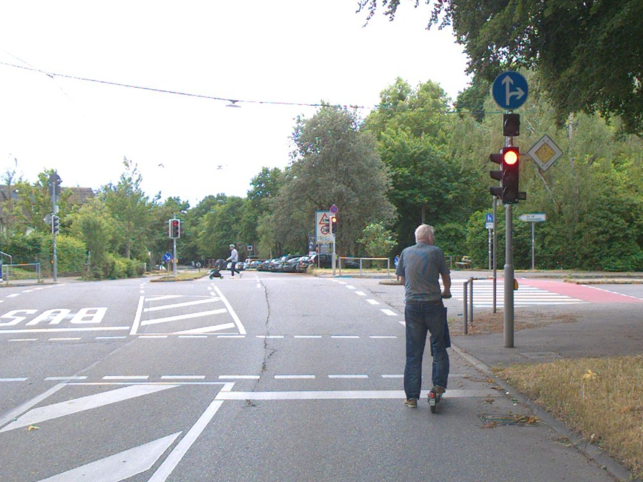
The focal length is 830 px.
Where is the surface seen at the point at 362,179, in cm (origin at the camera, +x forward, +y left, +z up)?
(5284, -263, 374)

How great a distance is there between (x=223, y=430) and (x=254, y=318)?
11.5 m

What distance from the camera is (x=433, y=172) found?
2467 inches

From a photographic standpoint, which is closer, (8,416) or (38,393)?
(8,416)

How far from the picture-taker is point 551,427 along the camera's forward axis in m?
7.49

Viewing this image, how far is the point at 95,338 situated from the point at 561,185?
33345 millimetres

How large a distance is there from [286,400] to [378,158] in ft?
147

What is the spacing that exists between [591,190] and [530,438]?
3800 cm

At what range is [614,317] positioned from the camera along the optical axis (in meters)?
18.0

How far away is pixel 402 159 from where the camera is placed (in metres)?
62.4

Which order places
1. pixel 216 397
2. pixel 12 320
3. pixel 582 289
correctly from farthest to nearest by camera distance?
pixel 582 289, pixel 12 320, pixel 216 397

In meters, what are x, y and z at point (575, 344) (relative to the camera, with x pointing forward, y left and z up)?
(13.07, -4.09, -1.59)

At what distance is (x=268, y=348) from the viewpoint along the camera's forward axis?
44.8ft

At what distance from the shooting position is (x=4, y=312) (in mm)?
21213

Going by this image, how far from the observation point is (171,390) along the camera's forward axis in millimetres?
9517

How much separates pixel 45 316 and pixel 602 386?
15277 mm

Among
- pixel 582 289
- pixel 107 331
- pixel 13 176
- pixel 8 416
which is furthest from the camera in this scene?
pixel 13 176

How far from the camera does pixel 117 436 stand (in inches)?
280

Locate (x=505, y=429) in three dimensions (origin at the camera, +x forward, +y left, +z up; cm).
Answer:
(745, -168, -165)

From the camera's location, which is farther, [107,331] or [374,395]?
[107,331]

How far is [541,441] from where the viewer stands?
6.88 m

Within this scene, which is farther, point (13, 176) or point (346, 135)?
point (13, 176)

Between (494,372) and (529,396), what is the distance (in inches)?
70.3
